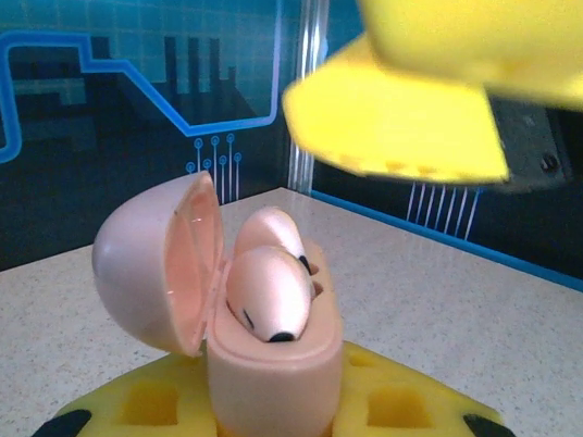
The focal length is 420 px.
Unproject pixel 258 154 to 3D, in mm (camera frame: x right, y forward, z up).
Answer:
(-67, 844, 127)

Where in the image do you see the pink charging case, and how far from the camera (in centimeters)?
(270, 386), 5.4 centimeters

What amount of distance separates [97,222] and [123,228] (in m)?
0.614

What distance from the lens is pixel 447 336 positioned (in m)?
0.483

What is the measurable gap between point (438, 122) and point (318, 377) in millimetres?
81

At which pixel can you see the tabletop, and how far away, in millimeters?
(30, 332), 431 millimeters

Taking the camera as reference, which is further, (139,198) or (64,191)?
(64,191)

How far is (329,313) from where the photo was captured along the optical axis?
6.4cm

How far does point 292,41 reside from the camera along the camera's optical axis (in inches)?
32.23

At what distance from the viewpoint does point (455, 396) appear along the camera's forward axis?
0.066 metres

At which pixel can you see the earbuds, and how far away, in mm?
(268, 294), 58 mm

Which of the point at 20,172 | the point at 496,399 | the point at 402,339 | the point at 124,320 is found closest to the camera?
the point at 124,320

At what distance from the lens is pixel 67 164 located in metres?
0.562

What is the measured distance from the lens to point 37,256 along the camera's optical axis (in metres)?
0.564

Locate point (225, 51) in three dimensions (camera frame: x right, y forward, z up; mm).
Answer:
(-112, 709, 284)

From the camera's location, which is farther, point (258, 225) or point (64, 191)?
point (64, 191)

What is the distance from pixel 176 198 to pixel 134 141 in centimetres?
61.6

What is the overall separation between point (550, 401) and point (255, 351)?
453mm

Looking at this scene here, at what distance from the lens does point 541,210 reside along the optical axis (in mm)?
660

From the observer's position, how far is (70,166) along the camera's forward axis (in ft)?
1.855
